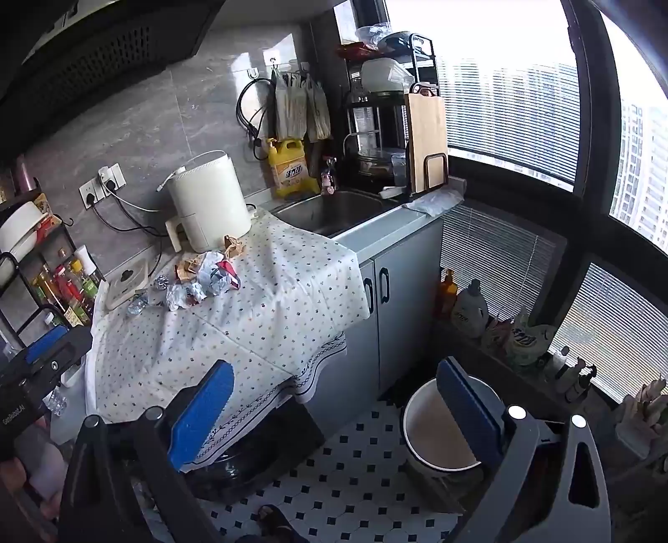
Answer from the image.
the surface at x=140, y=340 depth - 18.0 inches
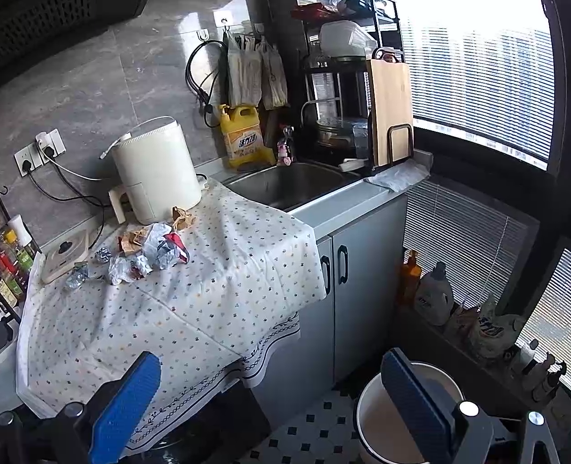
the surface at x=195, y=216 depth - 28.9 inches
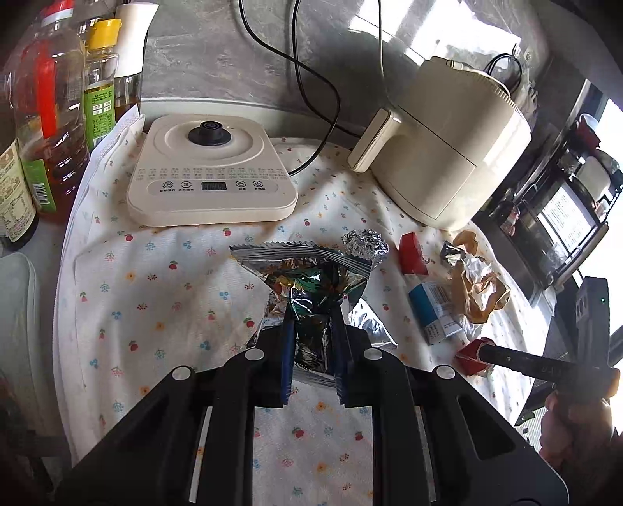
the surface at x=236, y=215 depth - 8.0 inches
